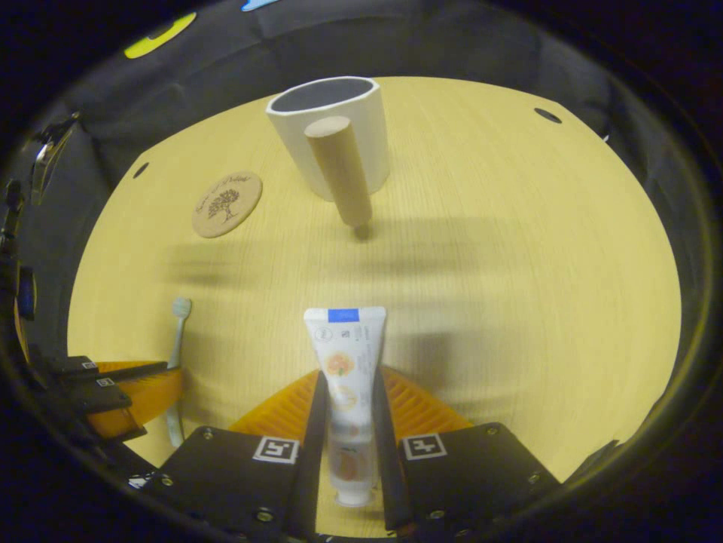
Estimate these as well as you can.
In camera coordinates, point (221, 350) has a depth of 15.3 cm.
As the crow flies, point (384, 434) to point (425, 394) is 3.7 cm.
In this image, the depth of point (253, 160) is roughly 23.2 cm.
Point (443, 191) has a depth from the camera of 17.8 cm.
Of point (384, 434) and point (425, 394), the more remote from the camera is point (425, 394).
The depth at point (504, 210) is 16.4 cm.
The camera sees point (449, 314) at a depth of 14.3 cm.
The distance separating point (221, 350) and point (449, 314) is roughly 16.7 cm.
